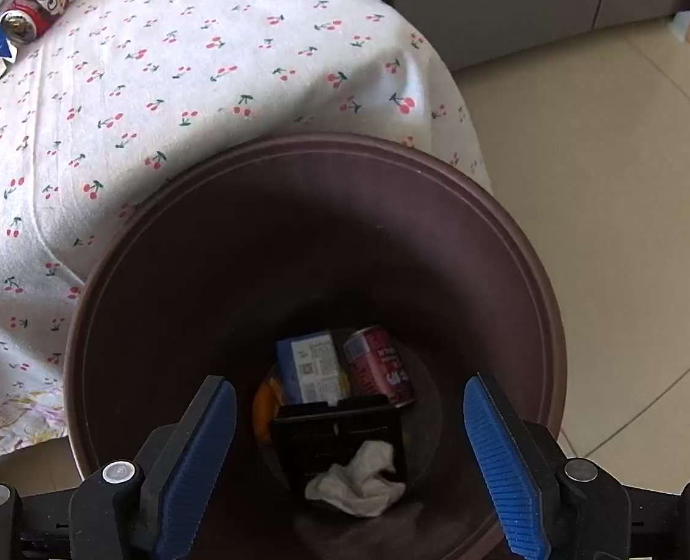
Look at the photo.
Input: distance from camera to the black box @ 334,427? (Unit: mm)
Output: 337 millimeters from the camera.
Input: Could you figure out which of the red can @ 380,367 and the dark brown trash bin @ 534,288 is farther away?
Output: The red can.
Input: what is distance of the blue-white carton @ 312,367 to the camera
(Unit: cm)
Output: It's roughly 38.9 centimeters from the lens.
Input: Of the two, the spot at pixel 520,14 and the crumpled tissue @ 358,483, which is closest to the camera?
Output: The crumpled tissue @ 358,483 is in front.
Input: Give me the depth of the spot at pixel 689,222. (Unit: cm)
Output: Maybe 41.1 centimeters.
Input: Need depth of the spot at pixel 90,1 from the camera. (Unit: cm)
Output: Its depth is about 30.7 centimeters.
